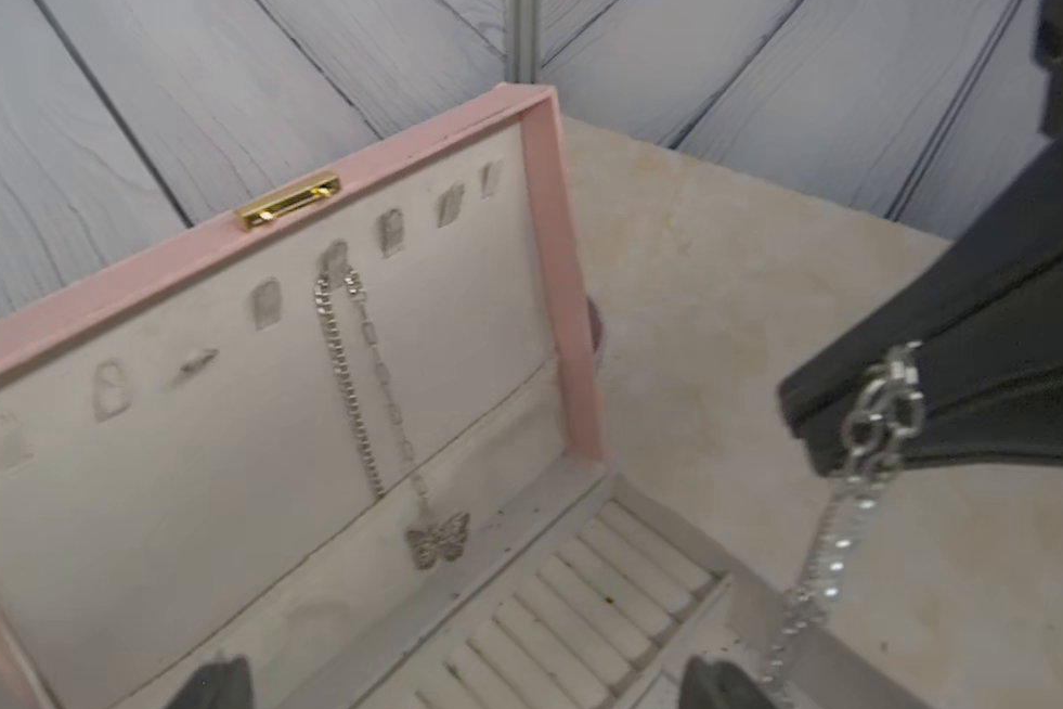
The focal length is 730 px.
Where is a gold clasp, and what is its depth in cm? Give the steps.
Position in the image: (290, 203)
Edges: (239, 220), (339, 179)
Apparent size = sqrt((339 - 239)**2 + (220 - 179)**2) = 108 px
Real size ~ 3.3 cm
Distance = focal length * real size / apparent size = 730 * 3.3 / 108 = 22.3 cm
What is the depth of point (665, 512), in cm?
31.5
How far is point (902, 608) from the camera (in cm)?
35.9
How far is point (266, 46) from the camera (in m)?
0.60
